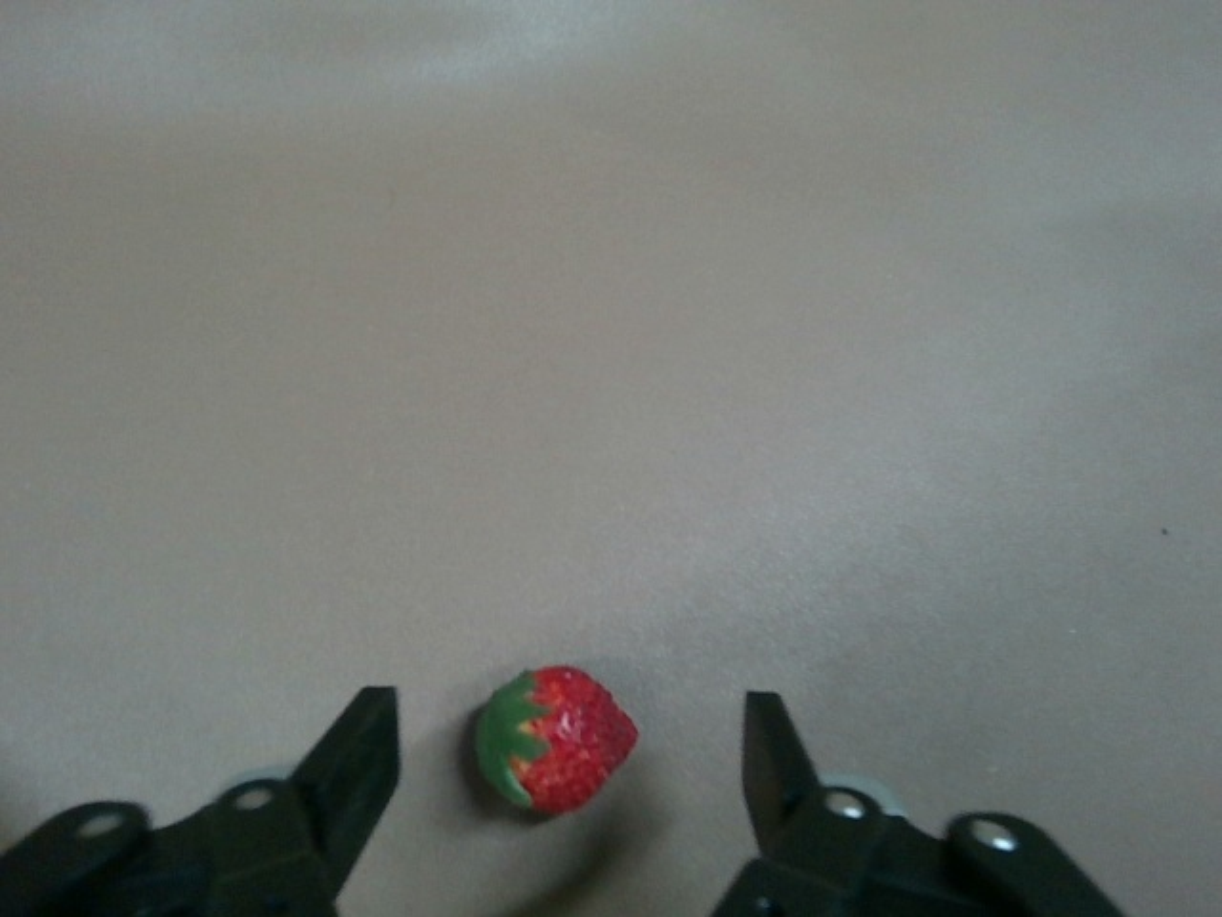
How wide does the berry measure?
approx. 3.3 centimetres
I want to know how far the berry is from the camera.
approx. 16.2 centimetres
